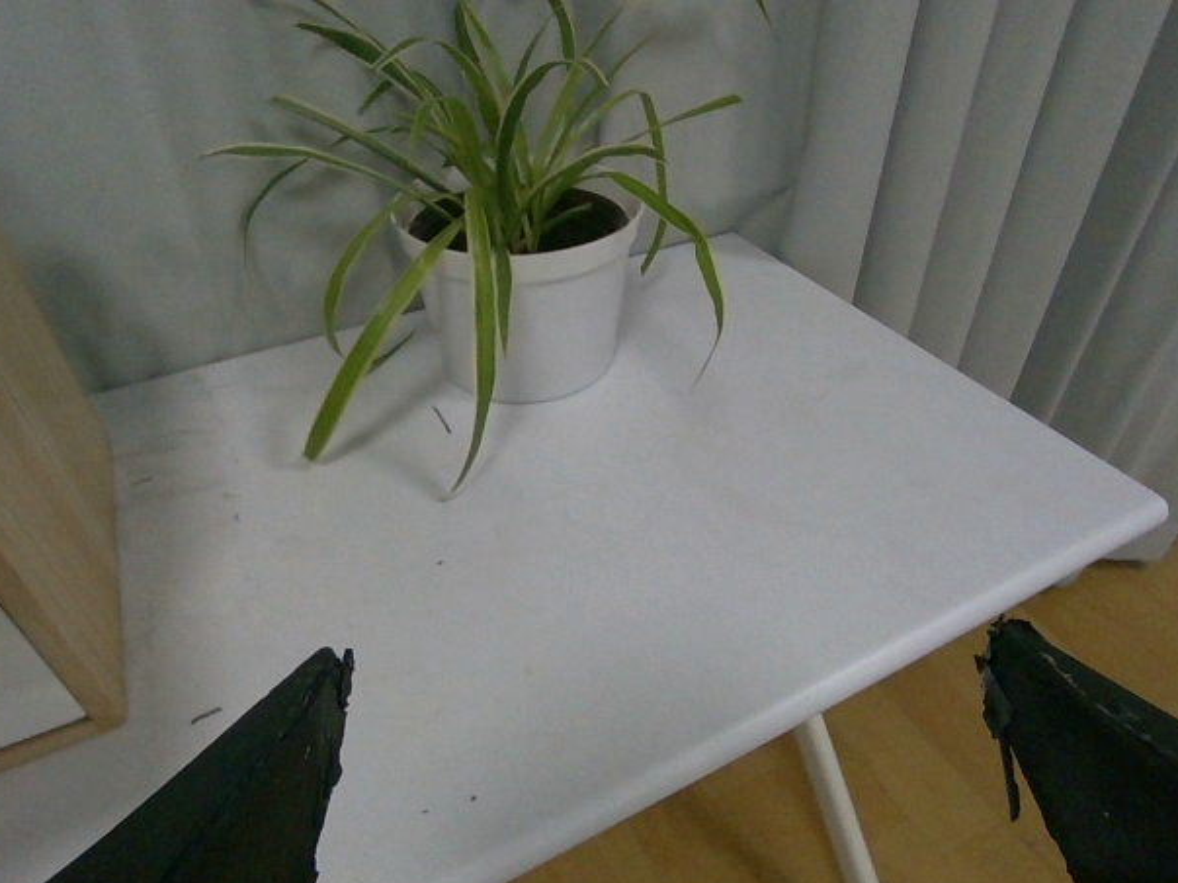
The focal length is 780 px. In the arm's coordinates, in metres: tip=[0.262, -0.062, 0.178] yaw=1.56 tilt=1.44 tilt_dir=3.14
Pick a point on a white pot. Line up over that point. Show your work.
White pot: at (530, 294)
Where the gripper would land: below the image
Gap right in the image ≈ -0.040 m
Gap up in the image ≈ 0.419 m
Image right, in the arm's axes = (cos(yaw), sin(yaw)) = (cos(1.56), sin(1.56)) = (0.011, 1.000)
Image up, in the arm's axes = (-sin(yaw), cos(yaw)) = (-1.000, 0.011)
Move = gap right · image right + gap up · image up = -0.040 · (0.011, 1.000) + 0.419 · (-1.000, 0.011) = (-0.419, -0.035) m
Goal = tip + move = (0.262, -0.062) + (-0.419, -0.035) = (-0.157, -0.097) m
Length of the move = √((-0.419)² + (-0.035)²) = 0.420 m
Lined up before the move (within 0.02 m)? 0.420 ≥ 0.02, so no
